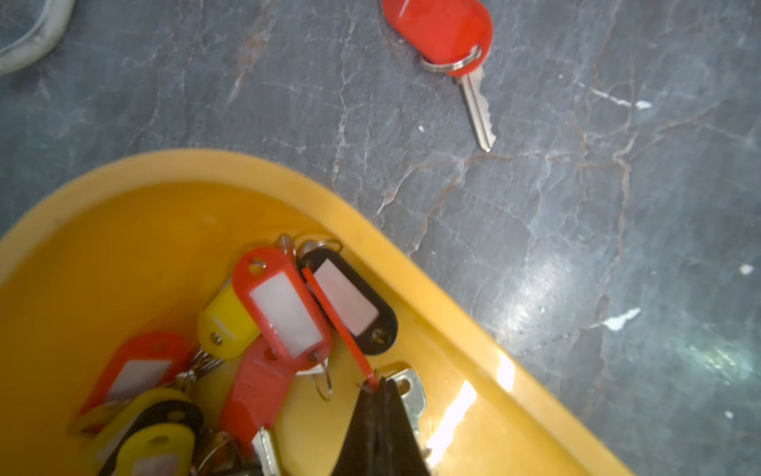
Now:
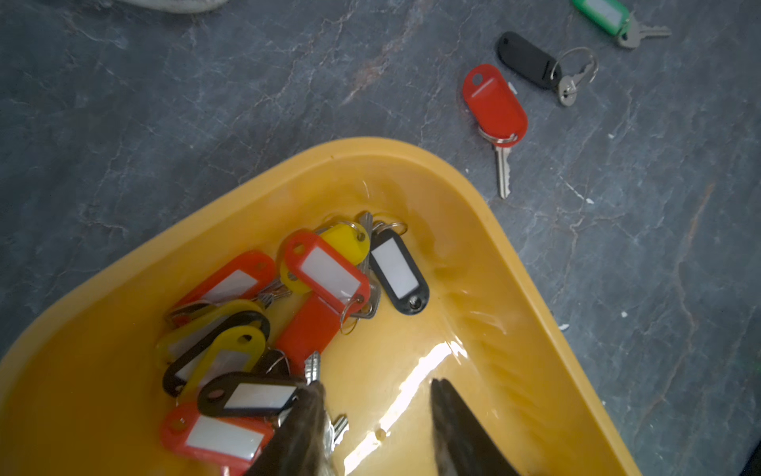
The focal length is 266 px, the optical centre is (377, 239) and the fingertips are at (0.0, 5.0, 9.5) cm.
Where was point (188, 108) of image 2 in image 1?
[64, 176]
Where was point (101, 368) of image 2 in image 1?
out of view
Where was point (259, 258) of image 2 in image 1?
[152, 339]
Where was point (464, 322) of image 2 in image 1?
[451, 351]
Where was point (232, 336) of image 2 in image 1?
[140, 443]
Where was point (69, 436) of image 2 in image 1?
out of view
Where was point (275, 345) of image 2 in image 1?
[218, 426]
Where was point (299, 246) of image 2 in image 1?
[212, 304]
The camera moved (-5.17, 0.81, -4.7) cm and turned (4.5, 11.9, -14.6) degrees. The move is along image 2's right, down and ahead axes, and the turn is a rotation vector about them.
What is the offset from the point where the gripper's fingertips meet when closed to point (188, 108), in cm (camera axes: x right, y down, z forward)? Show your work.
In image 1: (64, 176)
Lens distortion: small
Corrected for the turn = (64, 176) rotated by (-4.5, -11.9, 14.6) degrees = (-61, 73)
Shift in x = -61 - 188 = -249 px
Pixels from centre = -61 - 377 = -438 px
Depth = (focal length * move right - pixels from centre * move ahead) / shift = (266 * (-5.17) - (-438) * (-4.7)) / (-249) = (-1375.22 - 2058.6) / (-249) = -3433.82 / (-249) = 13.8 cm
Right of the camera: about -9.8 cm
Down from the camera: about -6.4 cm
From the fingertips = (right, down, depth) - fingertips = (-9.8, -6.4, 13.8) - (0.0, 5.0, 9.5) = (-9.8, -11.4, 4.3) cm
Between the fingers? no
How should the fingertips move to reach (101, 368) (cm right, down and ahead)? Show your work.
In image 1: out of view, so can't triangulate
Estimated depth: about 9.2 cm
Right of the camera: about -9.6 cm
Down from the camera: about 4.2 cm
From the fingertips = (right, down, depth) - fingertips = (-9.6, 4.2, 9.2) - (0.0, 5.0, 9.5) = (-9.6, -0.8, -0.3) cm
Between the fingers? no
